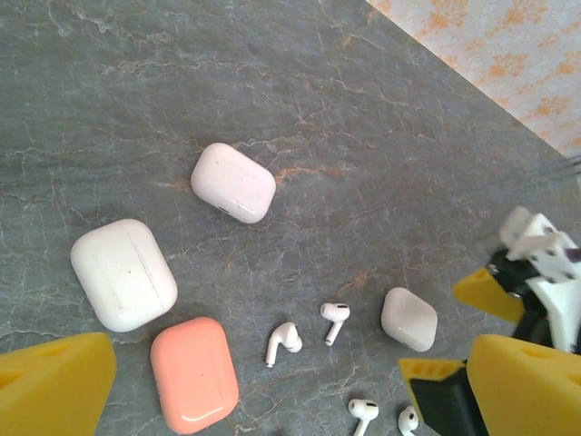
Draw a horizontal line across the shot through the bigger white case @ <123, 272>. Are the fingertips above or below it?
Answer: below
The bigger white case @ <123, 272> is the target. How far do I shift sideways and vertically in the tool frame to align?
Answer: left: 92 mm and down: 39 mm
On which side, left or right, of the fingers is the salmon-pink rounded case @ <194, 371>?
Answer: left
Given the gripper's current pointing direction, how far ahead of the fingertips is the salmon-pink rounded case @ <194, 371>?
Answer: around 73 mm
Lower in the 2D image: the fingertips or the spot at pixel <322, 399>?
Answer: the spot at pixel <322, 399>
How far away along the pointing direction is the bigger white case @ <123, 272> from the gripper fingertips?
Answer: around 91 mm
